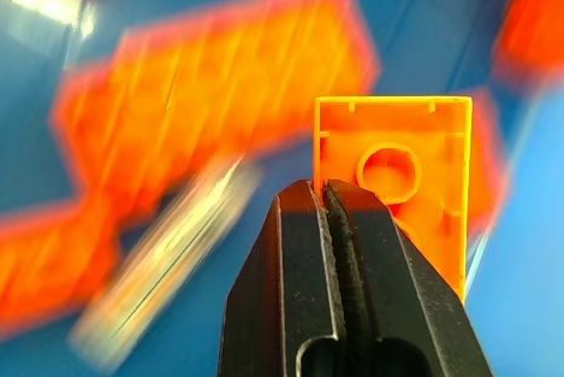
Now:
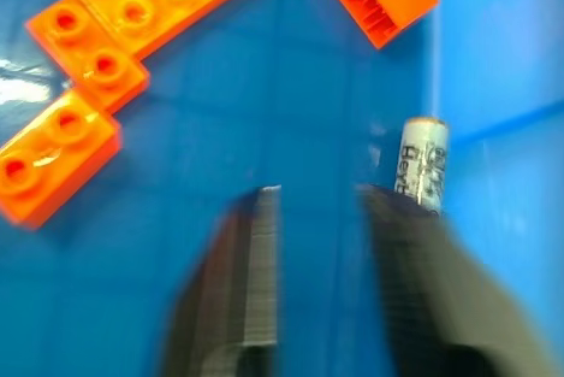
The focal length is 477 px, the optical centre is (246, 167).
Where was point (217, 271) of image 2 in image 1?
on the gripper
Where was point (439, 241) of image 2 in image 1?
on the gripper
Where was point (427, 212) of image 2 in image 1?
on the gripper
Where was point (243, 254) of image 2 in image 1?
on the gripper
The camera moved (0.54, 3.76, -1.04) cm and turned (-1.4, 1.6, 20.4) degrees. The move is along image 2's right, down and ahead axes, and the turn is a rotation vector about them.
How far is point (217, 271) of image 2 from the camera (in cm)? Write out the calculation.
Match in image 1: it moves with the camera, so can't triangulate
Depth by eye ≈ 7.0 cm
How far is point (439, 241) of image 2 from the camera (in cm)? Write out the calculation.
Match in image 1: it moves with the camera, so can't triangulate
Depth by eye ≈ 7.3 cm
